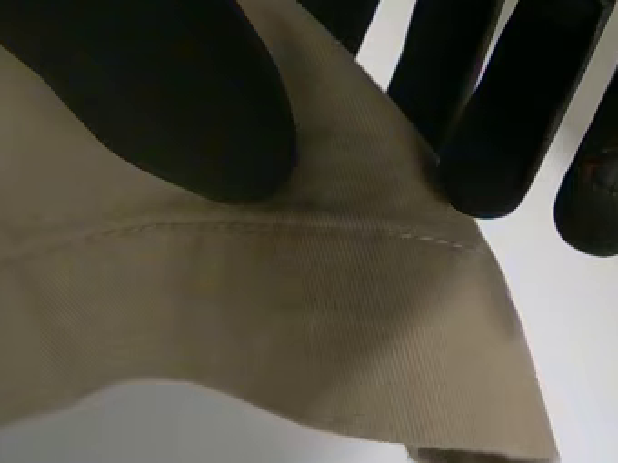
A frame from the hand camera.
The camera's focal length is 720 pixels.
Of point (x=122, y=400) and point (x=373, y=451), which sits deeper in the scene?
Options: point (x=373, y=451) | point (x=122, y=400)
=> point (x=373, y=451)
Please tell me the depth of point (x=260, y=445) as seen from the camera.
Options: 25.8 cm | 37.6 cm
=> 25.8 cm
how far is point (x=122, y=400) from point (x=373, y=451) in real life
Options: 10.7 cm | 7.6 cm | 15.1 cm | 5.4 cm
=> 10.7 cm
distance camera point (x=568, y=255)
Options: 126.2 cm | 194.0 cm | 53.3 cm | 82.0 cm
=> 53.3 cm
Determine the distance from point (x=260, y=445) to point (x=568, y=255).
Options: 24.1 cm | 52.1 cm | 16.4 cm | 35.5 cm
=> 35.5 cm
